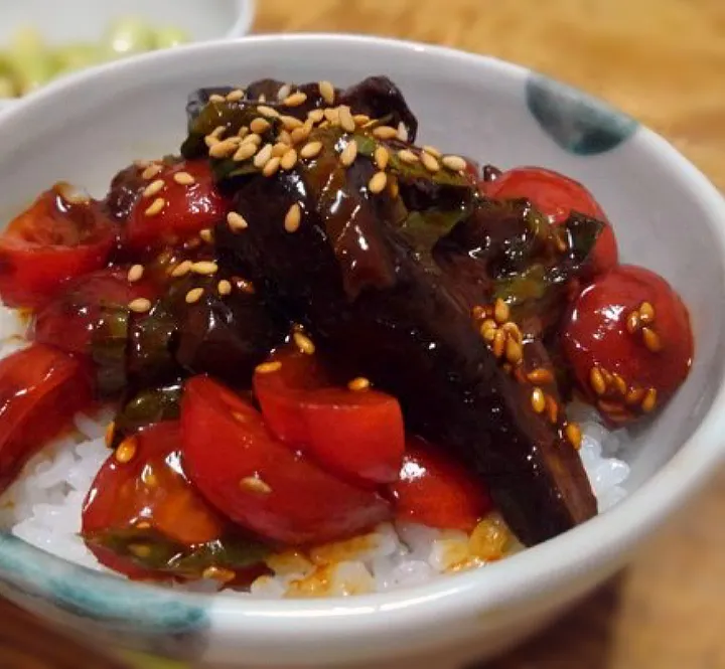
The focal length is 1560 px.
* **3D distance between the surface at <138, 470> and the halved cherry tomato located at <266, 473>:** 2.1 cm
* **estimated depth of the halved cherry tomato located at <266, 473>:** 20.6 cm
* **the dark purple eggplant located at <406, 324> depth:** 20.7 cm
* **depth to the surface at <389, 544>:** 21.9 cm
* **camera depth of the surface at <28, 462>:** 23.3 cm
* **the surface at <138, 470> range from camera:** 21.6 cm
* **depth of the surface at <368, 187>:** 21.3 cm
